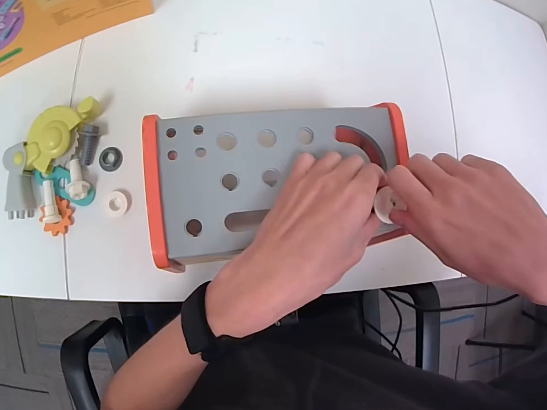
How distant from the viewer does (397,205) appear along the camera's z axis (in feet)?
0.953

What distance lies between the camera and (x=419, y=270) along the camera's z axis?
1.581ft

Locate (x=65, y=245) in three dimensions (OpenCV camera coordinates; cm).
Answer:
(-28.6, 5.4, 40.6)

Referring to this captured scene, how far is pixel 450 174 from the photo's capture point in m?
0.237

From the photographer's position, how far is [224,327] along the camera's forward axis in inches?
9.25

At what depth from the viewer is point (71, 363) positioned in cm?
38.7

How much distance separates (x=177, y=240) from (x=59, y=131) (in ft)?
0.826

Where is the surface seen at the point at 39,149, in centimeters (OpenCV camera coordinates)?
(-31.3, -7.6, 37.5)

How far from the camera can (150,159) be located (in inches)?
10.96

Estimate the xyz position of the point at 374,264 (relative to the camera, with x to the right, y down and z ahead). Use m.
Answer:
(0.146, 0.086, 0.475)

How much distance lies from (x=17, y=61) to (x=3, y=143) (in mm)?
137

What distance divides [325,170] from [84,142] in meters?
0.328

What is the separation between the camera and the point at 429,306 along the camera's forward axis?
482mm

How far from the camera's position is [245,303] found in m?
0.233

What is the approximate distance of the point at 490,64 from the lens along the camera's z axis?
1.816 feet

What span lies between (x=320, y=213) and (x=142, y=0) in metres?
0.403
